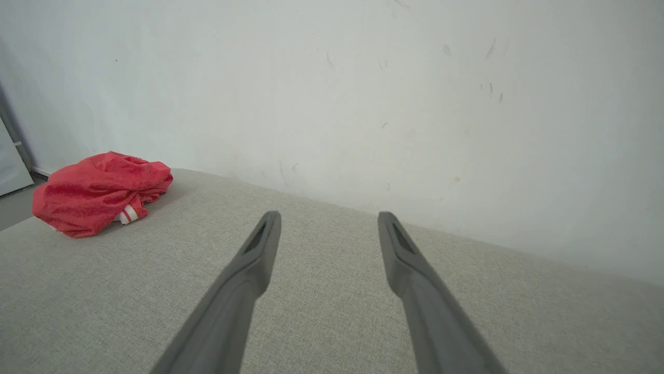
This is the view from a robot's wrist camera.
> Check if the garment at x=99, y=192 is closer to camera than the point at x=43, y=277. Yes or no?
No.
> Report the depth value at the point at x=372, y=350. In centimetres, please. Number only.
21
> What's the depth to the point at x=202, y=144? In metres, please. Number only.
0.71
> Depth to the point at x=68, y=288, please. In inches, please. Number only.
10
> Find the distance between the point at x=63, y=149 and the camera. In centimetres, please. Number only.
107
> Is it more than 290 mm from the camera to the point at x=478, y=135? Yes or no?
Yes.
